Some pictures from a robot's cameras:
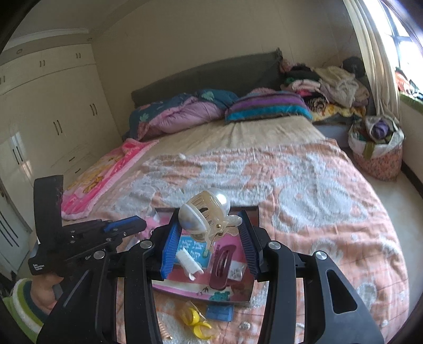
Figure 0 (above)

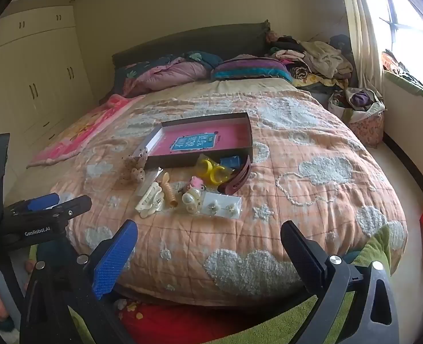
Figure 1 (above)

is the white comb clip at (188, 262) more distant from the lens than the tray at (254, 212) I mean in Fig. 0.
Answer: nope
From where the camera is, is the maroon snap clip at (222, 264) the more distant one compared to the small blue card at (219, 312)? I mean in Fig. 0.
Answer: yep
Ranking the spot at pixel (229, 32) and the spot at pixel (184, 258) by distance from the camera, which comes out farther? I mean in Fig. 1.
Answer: The spot at pixel (229, 32) is further away.
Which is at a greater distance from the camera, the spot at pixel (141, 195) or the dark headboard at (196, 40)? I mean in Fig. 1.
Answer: The dark headboard at (196, 40) is further.
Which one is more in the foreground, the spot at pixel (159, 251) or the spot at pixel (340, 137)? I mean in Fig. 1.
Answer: Going with the spot at pixel (159, 251).
